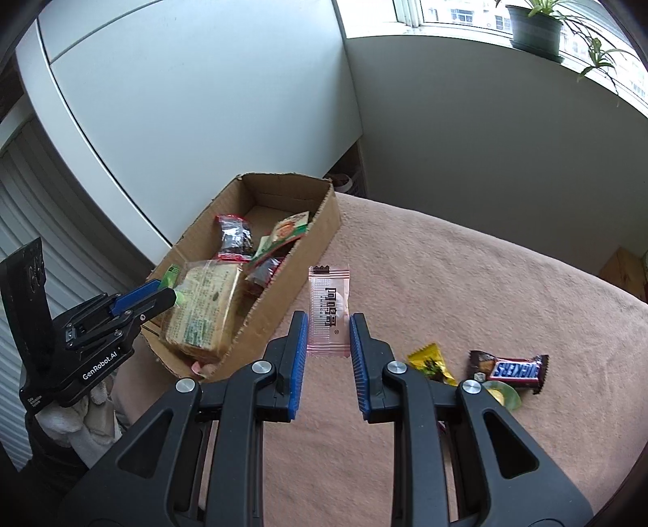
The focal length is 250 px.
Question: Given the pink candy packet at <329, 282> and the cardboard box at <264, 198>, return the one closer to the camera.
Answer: The closer one is the pink candy packet.

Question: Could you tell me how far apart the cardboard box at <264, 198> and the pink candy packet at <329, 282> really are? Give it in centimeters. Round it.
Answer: Straight line: 27 cm.

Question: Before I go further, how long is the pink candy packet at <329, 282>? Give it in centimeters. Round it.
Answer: 5 cm, roughly.

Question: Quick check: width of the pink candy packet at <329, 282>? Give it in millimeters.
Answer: roughly 21 mm

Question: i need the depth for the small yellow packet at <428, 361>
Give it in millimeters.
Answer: The small yellow packet at <428, 361> sits about 189 mm away.

